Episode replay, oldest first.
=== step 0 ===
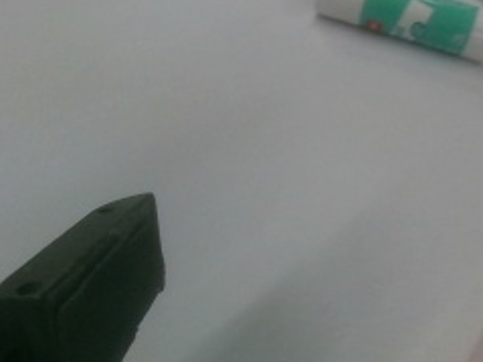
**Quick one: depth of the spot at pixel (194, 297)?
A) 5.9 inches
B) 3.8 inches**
A

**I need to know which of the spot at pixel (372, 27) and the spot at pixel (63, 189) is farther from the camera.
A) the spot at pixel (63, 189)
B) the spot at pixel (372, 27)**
B

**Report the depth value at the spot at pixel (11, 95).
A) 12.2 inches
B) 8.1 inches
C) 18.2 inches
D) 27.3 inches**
B

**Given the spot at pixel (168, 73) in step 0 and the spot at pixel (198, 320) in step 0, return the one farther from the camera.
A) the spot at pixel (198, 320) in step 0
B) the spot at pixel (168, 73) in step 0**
B

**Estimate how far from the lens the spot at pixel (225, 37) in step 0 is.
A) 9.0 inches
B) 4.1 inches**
A

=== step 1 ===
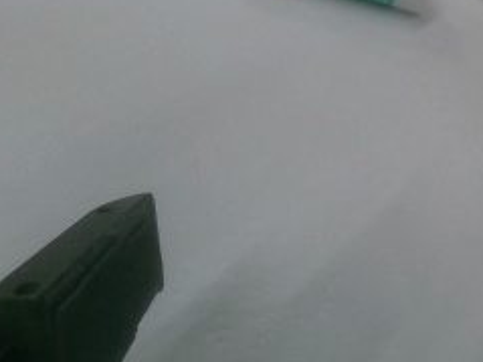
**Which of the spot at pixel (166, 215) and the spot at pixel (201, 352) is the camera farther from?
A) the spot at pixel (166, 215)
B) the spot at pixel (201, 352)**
A

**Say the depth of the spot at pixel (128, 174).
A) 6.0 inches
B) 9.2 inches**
A

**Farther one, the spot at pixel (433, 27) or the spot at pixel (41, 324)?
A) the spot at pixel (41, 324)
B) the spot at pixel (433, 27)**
B

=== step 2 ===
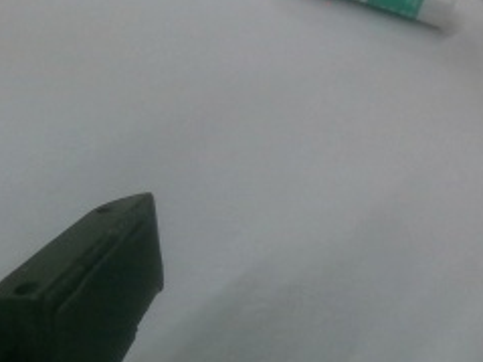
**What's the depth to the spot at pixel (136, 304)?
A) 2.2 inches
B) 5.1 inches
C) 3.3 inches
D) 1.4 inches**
C

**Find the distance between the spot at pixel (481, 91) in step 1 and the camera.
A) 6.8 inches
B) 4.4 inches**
A

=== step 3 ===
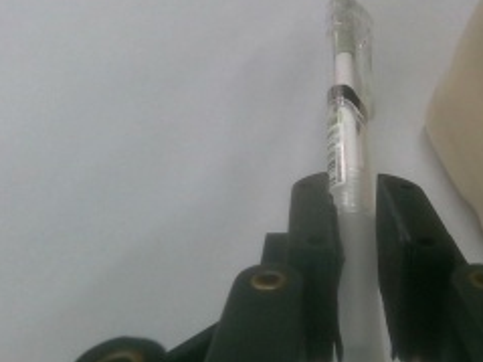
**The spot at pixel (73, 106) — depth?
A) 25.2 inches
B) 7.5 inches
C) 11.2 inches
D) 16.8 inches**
B

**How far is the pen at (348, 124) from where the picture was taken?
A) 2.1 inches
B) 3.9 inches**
B

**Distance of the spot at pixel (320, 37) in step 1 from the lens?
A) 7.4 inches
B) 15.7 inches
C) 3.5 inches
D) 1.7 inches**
A

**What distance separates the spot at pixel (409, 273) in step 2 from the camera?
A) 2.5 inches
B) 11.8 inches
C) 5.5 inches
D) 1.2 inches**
C

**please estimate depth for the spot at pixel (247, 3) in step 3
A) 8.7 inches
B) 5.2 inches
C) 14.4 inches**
A

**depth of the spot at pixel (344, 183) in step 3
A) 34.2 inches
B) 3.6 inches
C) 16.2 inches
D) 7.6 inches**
B

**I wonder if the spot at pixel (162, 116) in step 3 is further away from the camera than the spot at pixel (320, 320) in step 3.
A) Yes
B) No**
A

